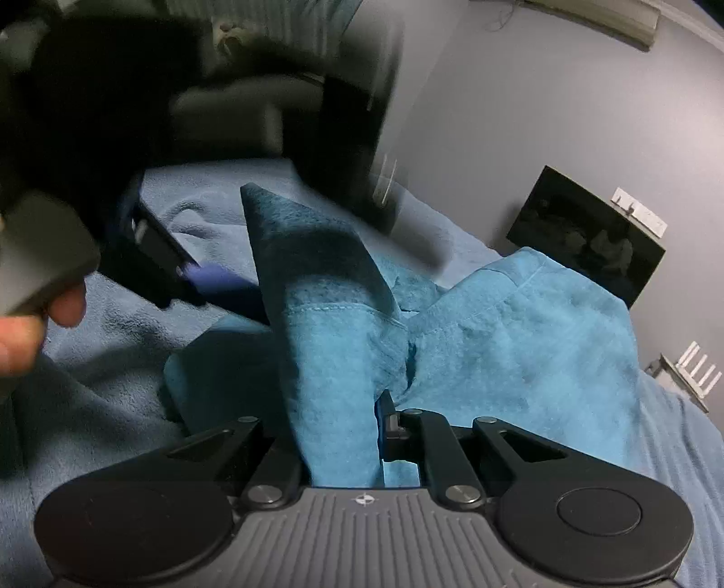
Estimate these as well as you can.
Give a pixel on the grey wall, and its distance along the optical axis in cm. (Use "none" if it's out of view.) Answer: (520, 113), 176 centimeters
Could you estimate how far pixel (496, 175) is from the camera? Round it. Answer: 194 centimeters.
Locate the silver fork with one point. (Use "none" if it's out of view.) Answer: none
